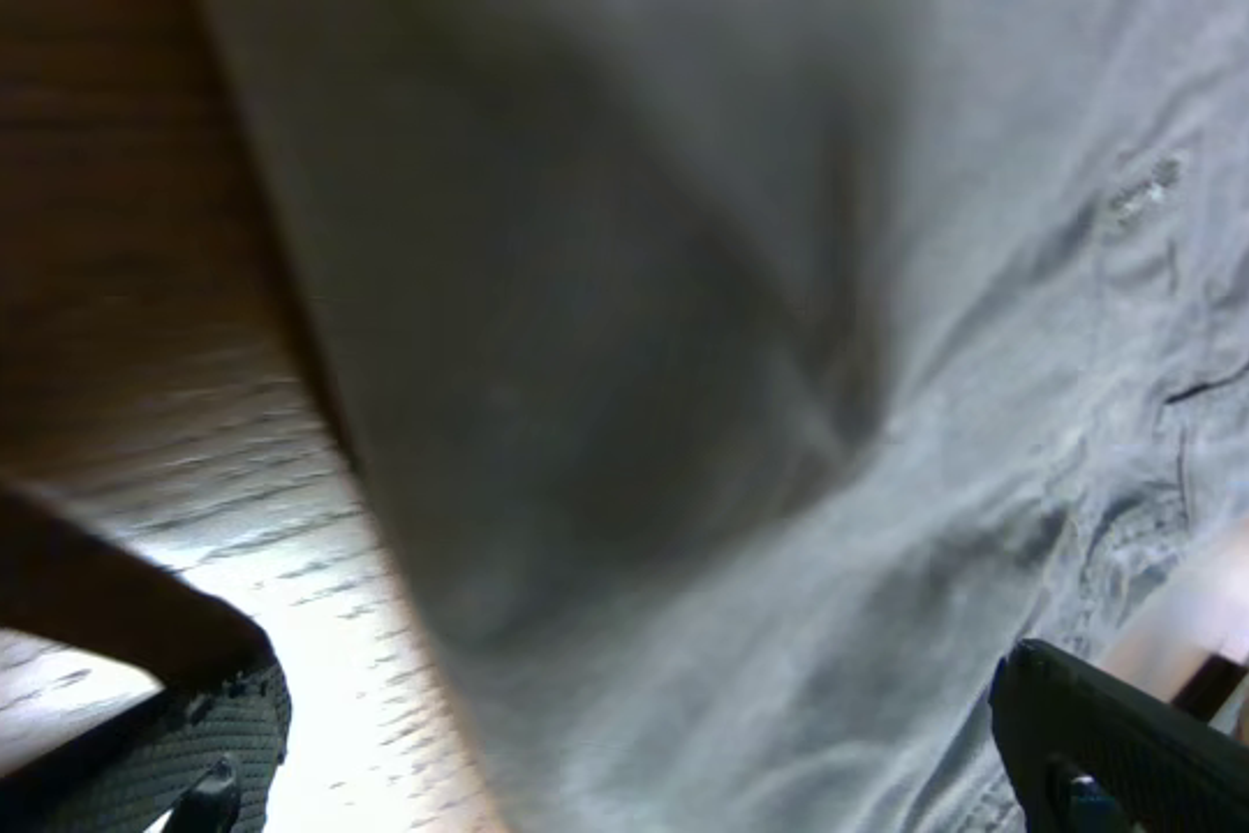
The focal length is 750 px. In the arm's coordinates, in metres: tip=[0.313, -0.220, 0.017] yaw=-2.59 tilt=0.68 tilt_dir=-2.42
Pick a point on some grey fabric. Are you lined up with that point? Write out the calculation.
Grey fabric: at (810, 288)
Spot straight below the gripper: (525, 590)
Gap right in the image ≈ 0.060 m
Gap up in the image ≈ 0.040 m
Image right, in the arm's axes = (cos(yaw), sin(yaw)) = (cos(-2.59), sin(-2.59)) = (-0.852, -0.524)
Image up, in the arm's axes = (-sin(yaw), cos(yaw)) = (0.524, -0.852)
Move = gap right × image right + gap up × image up = 0.060 × (-0.852, -0.524) + 0.040 × (0.524, -0.852) = (-0.030, -0.066) m
Target = tip + move = (0.313, -0.220) + (-0.030, -0.066) = (0.283, -0.286) m
Distance to move = √((-0.030)² + (-0.066)²) = 0.072 m
Lined up (within 0.02 m)? 0.072 ≥ 0.02, so no
